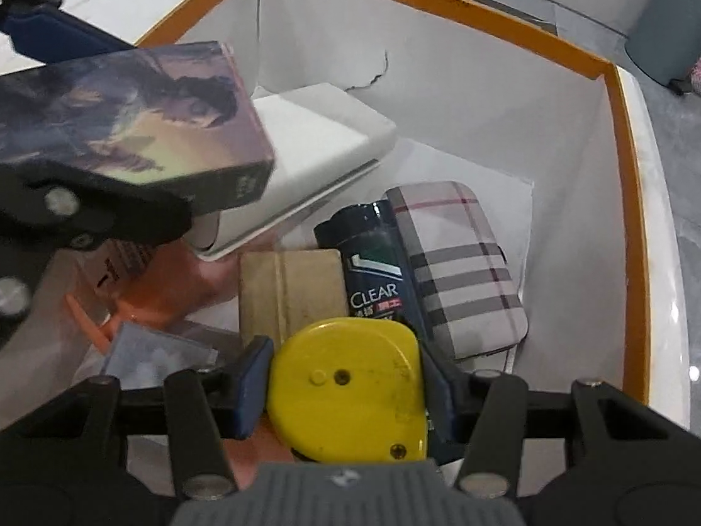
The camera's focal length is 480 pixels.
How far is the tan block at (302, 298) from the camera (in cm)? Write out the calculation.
True span: about 4.3 cm
Edges: (239, 301), (346, 296)
Span in pixels = sqrt((346 - 239)^2 + (301 - 296)^2) = 107 px
Distance = focal length * true span / span in pixels = 480 * 4.3 / 107 = 19.3 cm
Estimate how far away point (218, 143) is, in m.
0.128
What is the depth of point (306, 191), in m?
0.218
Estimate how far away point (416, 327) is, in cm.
21.5
